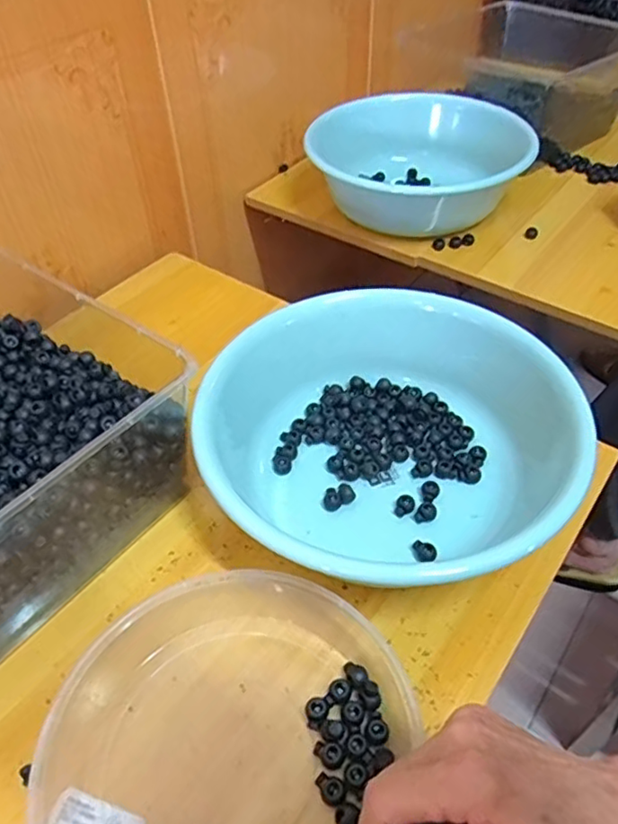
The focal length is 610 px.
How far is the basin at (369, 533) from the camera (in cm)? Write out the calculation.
Endpoints: (189, 437), (596, 437)
Actual size ≈ 34.2 cm
Apparent size = 596 - 189 = 407 px
Depth = focal length · actual size / apparent size = 610 · 34.2 / 407 = 51.3 cm
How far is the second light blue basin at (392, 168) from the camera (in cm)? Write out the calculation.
Endpoints: (303, 148), (539, 148)
Actual size ≈ 31.9 cm
Apparent size = 539 - 303 = 236 px
Depth = focal length · actual size / apparent size = 610 · 31.9 / 236 = 82.5 cm
